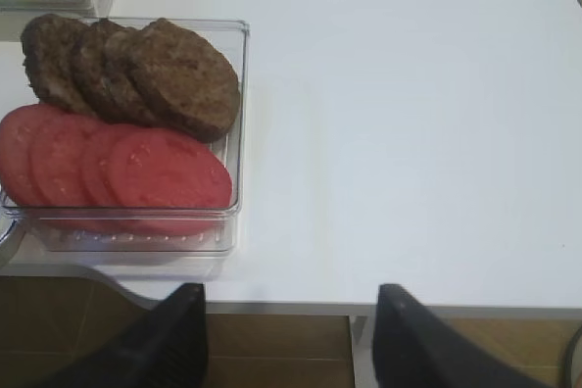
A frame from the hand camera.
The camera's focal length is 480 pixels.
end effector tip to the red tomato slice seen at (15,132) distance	0.232 m
